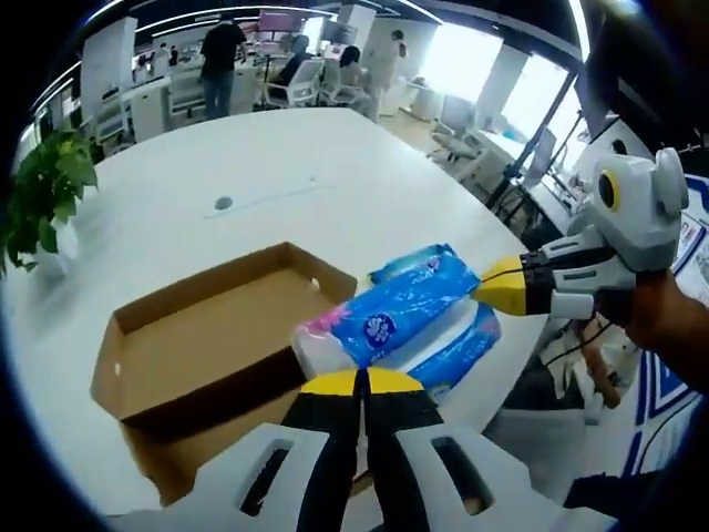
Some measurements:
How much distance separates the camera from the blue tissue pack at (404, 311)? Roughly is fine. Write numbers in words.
Thirteen centimetres.

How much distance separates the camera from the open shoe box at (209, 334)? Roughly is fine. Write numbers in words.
Twenty-one centimetres.

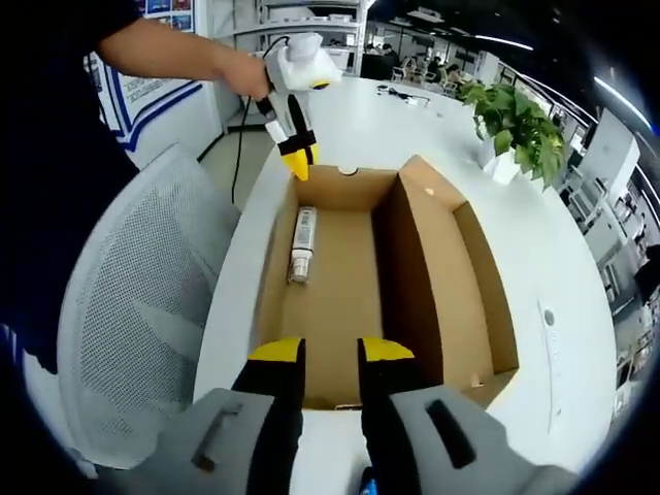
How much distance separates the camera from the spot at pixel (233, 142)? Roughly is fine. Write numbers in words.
Two hundred centimetres.

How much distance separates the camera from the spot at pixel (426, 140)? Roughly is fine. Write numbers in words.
Fifty-nine centimetres.

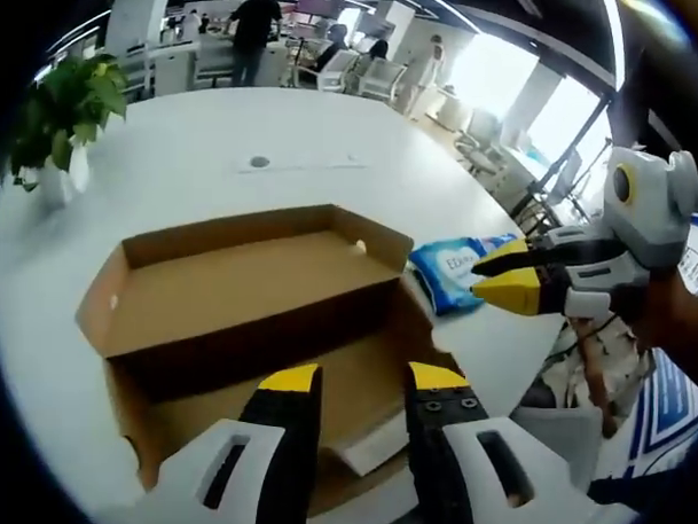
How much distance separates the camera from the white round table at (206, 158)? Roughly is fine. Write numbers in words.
Thirty-nine centimetres.

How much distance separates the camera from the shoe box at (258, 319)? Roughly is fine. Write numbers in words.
Seventeen centimetres.

